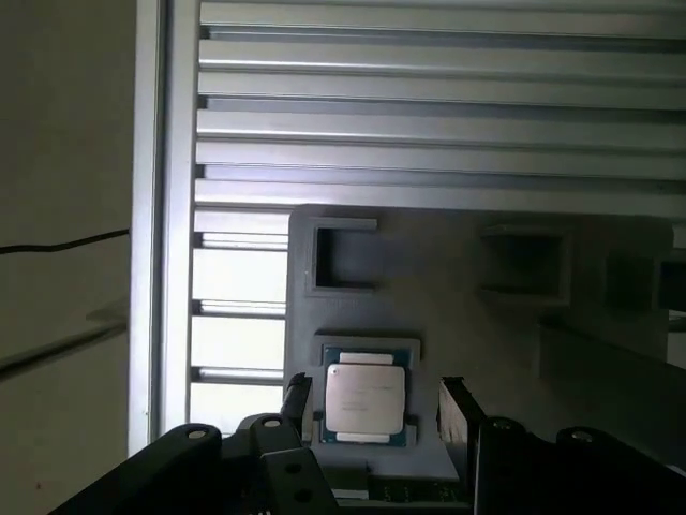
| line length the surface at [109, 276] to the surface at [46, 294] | 17.3 cm |
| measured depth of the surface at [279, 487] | 8.1 cm |
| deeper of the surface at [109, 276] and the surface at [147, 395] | the surface at [109, 276] |
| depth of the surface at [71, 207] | 106.2 cm |
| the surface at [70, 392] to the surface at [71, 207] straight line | 47.6 cm |
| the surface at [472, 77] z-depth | 24.1 cm |
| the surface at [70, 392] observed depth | 108.8 cm |
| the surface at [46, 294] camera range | 107.5 cm |
